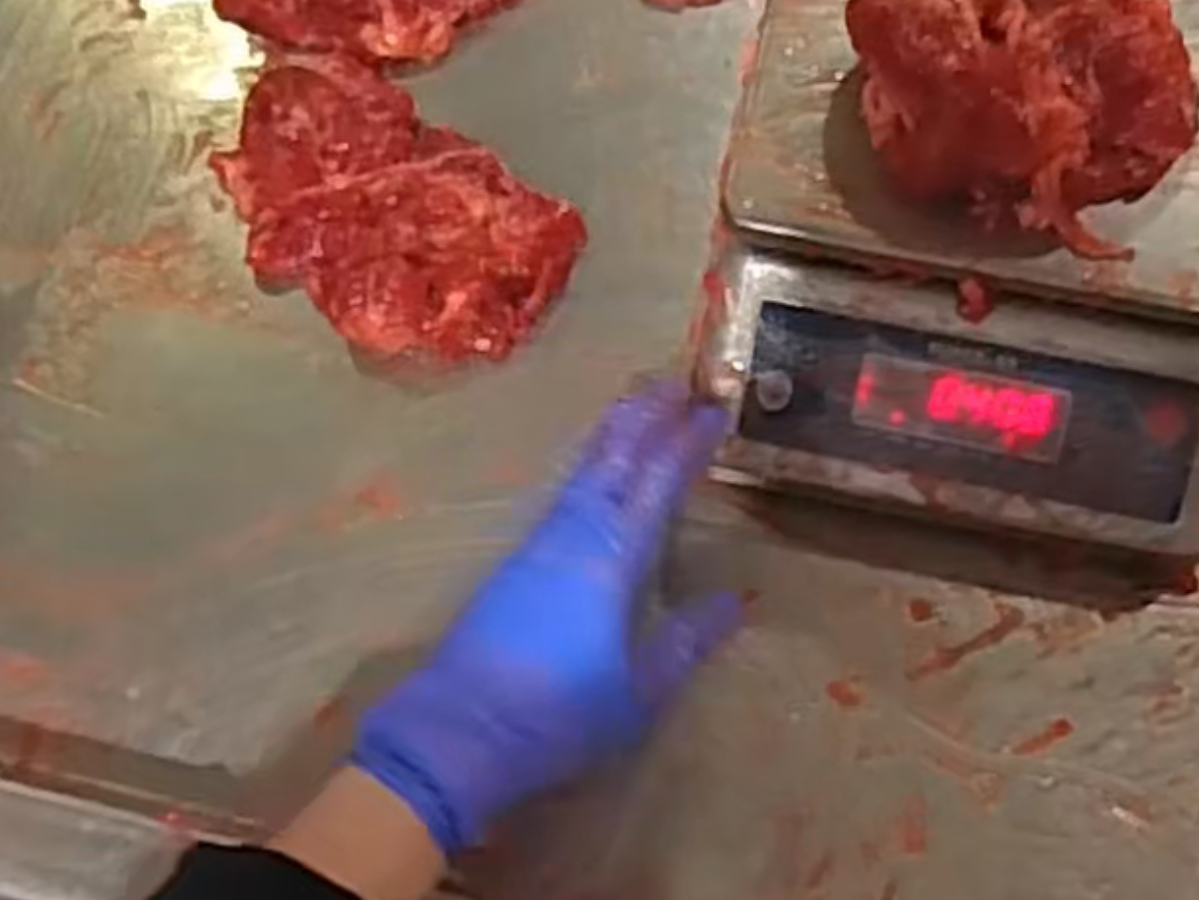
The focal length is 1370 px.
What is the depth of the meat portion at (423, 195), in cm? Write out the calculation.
Edge pixels: (244, 101), (548, 313)
Real size: about 17.4 cm
Apparent size = sqrt((548 - 244)^2 + (313 - 101)^2) = 371 px
Depth = focal length * real size / apparent size = 1370 * 17.4 / 371 = 64.3 cm
